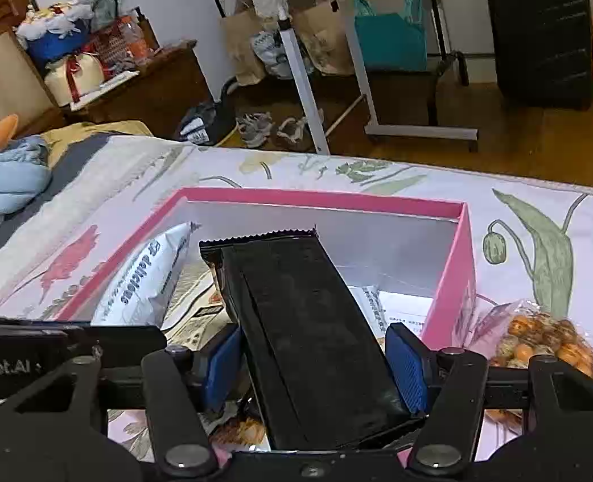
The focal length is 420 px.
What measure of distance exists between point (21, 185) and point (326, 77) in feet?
3.854

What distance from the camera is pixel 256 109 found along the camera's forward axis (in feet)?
5.920

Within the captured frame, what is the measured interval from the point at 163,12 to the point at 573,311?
70.74 inches

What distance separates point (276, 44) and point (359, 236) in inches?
58.73

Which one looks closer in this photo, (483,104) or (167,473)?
(167,473)

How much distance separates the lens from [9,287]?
0.617m

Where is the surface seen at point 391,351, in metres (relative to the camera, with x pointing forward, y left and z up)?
(0.130, -0.030, -0.035)

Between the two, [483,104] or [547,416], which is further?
[483,104]

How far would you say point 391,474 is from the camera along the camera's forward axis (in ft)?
0.172

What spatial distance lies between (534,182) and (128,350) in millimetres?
456

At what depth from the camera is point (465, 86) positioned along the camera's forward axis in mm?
1545

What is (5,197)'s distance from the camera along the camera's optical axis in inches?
32.22

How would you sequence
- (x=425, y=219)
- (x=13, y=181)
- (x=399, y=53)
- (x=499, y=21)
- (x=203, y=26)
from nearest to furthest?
(x=425, y=219) < (x=13, y=181) < (x=499, y=21) < (x=399, y=53) < (x=203, y=26)

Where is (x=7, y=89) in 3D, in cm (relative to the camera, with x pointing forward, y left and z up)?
(103.4, 90.2, 46.7)

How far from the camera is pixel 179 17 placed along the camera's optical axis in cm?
160.7

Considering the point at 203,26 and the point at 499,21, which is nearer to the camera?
the point at 499,21

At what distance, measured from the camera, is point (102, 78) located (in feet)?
3.971

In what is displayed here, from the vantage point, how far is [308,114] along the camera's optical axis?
1.072 meters

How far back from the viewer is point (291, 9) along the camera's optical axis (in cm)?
137.0

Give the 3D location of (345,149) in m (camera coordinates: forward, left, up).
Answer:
(1.381, -0.162, 0.303)

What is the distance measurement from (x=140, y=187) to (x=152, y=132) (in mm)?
607

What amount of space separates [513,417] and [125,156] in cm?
85.4

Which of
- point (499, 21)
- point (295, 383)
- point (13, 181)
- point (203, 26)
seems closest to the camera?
point (295, 383)
